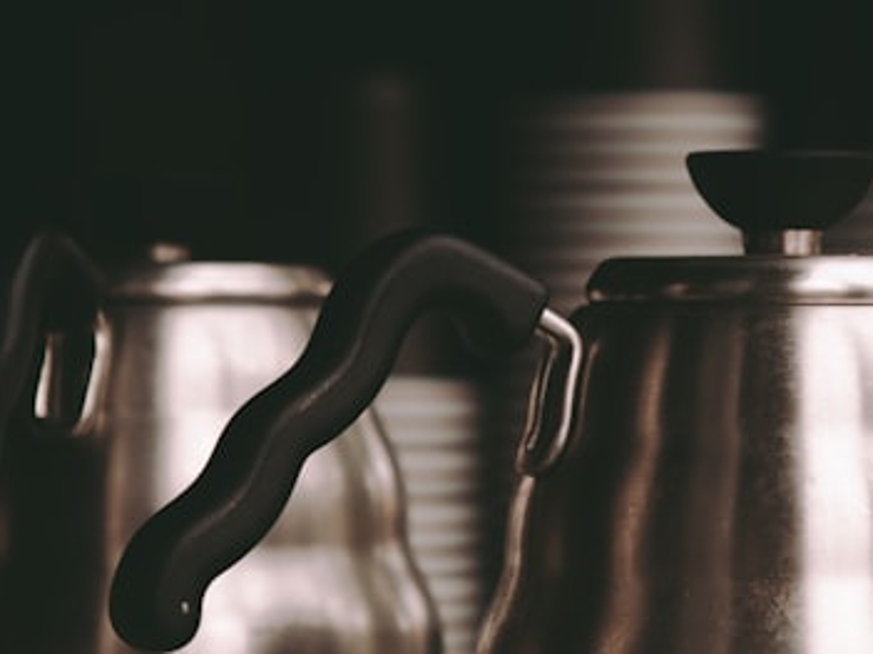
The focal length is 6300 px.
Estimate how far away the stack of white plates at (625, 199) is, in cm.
146.6
